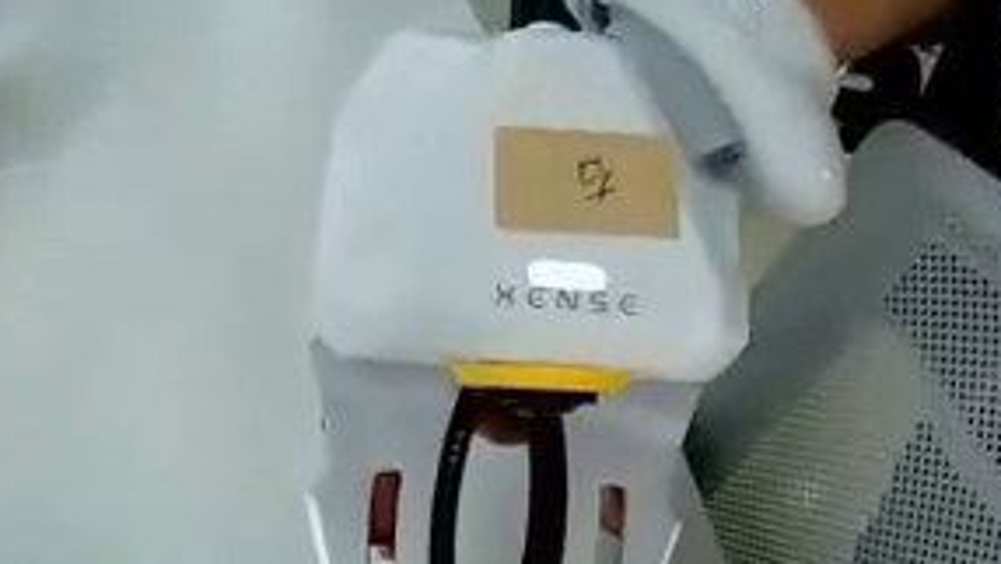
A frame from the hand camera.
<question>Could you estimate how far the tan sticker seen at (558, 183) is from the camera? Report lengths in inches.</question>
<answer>Around 3.7 inches.</answer>
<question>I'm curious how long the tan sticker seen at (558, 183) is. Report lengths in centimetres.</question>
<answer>Around 2.4 centimetres.</answer>
